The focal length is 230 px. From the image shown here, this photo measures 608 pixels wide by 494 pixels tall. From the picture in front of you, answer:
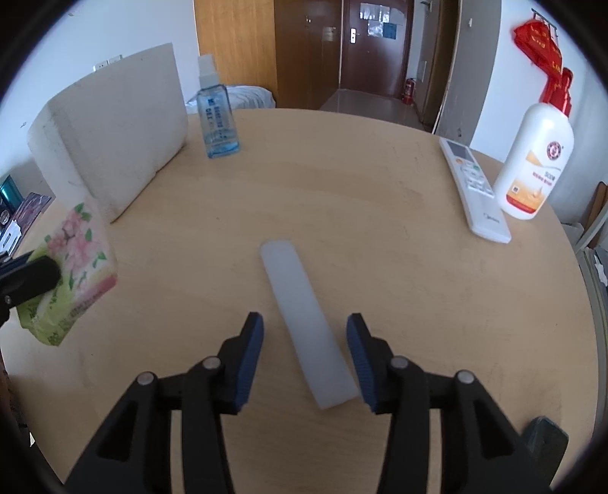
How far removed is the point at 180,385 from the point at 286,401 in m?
0.059

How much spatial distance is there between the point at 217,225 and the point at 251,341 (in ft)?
0.374

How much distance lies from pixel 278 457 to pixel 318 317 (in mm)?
83

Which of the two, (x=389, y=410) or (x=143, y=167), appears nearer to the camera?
(x=389, y=410)

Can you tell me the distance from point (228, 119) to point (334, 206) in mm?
158

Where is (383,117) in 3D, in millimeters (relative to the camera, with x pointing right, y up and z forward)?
(910, 1628, 2214)

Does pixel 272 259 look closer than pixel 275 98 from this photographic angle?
Yes

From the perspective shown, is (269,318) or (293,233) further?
(293,233)

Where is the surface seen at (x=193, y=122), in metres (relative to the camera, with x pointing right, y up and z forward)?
(-0.201, 0.247, 0.335)

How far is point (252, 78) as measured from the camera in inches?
46.48

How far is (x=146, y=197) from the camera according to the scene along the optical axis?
0.688 ft

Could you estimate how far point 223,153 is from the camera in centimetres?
24.3

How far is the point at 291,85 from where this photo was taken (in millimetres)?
1405

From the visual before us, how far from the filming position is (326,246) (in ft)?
0.536

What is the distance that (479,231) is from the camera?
156 mm

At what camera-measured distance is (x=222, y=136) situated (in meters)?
0.227

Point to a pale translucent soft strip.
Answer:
(300, 304)

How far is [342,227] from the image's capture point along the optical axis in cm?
17.4
